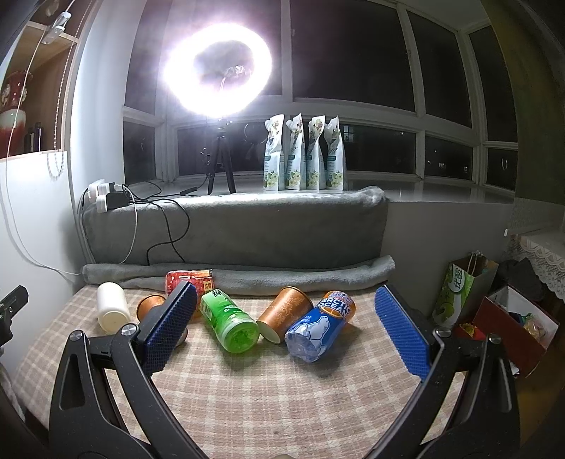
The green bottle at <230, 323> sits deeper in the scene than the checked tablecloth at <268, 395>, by 2.5 inches.
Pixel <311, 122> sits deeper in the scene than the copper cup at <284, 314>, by 11.0 inches.
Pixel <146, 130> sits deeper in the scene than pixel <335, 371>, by 26.4 inches.
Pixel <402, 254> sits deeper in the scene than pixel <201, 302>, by 6.0 inches.
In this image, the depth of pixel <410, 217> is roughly 18.7 inches.
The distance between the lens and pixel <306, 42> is 38.0 inches.
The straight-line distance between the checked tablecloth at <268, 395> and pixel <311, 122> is 25.6 inches.
